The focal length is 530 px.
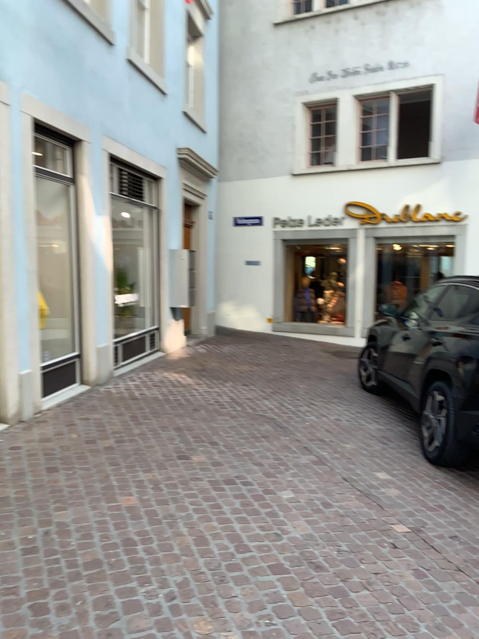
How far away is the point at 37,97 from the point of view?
4.64 meters

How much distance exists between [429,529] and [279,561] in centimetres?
109

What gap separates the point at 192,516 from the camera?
307 cm

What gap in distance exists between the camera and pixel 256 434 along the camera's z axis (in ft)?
15.5

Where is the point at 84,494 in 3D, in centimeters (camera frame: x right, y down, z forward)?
(-95, 107, 323)

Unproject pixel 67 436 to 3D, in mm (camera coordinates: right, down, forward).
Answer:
(-1370, 943, 4203)

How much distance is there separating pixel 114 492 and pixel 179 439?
1.13 meters

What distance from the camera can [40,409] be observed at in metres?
4.81

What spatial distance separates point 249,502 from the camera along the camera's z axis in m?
3.34

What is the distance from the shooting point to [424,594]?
2.54m

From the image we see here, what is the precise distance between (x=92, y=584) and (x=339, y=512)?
5.25 feet

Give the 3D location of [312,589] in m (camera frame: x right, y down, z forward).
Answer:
(0.33, 1.27, 2.48)

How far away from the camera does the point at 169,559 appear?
2.62 m

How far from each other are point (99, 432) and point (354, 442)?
2211 millimetres

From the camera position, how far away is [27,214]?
4.50 meters

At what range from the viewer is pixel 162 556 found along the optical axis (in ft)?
8.63
